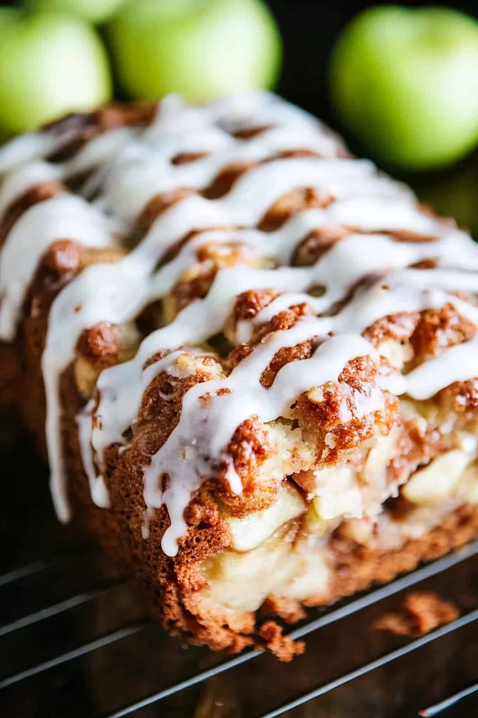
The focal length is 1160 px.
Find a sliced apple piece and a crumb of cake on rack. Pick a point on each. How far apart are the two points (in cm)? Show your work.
Sliced apple piece: pixel (266, 520), depth ≈ 27.3 cm
Crumb of cake on rack: pixel (419, 615), depth ≈ 31.0 cm
Gap across the image ≈ 5.2 cm
Depth gap = 31.0 - 27.3 = 3.7 cm
Total distance = √(gap across the image² + depth gap²) = √(5.2² + 3.7²) = 6.4 cm
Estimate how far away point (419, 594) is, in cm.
31.6
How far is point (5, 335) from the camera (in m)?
0.338
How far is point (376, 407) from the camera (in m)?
0.272
